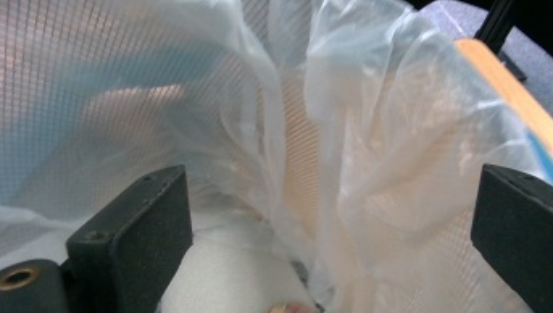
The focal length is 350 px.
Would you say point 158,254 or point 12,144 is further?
point 12,144

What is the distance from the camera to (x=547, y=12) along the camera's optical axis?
1.15 m

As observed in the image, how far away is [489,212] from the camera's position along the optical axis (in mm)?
82

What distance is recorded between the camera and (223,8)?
6.62 inches

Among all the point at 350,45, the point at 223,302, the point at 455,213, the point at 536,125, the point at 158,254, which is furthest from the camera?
the point at 536,125

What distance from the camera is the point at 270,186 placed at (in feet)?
0.93

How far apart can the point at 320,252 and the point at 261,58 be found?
0.17 metres

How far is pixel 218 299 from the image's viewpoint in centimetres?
30.8

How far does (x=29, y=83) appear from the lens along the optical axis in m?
0.18

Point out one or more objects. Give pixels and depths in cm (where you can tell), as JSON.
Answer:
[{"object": "clear plastic liner", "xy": [339, 131]}, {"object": "bottle", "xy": [242, 308], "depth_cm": 30.4}]

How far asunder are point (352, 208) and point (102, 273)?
0.13m

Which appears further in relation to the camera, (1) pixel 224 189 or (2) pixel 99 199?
(1) pixel 224 189

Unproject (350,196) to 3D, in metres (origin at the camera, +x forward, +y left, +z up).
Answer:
(0.177, -0.038, -0.020)

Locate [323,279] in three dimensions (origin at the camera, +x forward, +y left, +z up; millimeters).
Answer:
(299, -41, -107)

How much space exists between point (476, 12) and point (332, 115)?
2.03 meters

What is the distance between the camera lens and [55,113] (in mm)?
198

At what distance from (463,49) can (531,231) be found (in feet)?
1.93

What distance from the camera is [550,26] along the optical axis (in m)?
1.15
